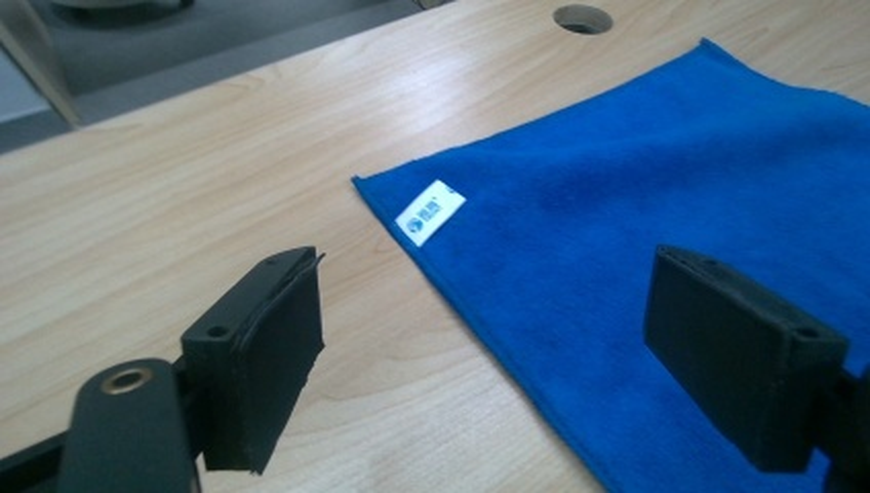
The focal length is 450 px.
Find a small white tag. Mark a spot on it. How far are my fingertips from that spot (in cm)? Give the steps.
Where the fingertips would meet: at (473, 276), depth ≈ 11.4 cm
Small white tag: at (436, 204), depth ≈ 23.3 cm
Ahead = object depth - fingertip depth = 23.3 - 11.4 = 11.9 cm
Right of the fingertips ≈ -0.9 cm
Down from the fingertips ≈ -2.9 cm
Distance = sqrt(ahead^2 + right^2 + down^2) = sqrt(11.9^2 + (-0.9)^2 + (-2.9)^2) = 12.3 cm
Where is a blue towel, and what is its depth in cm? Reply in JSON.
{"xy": [708, 161], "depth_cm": 25.6}
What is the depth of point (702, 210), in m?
0.241
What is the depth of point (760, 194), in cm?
24.8
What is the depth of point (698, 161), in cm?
25.6
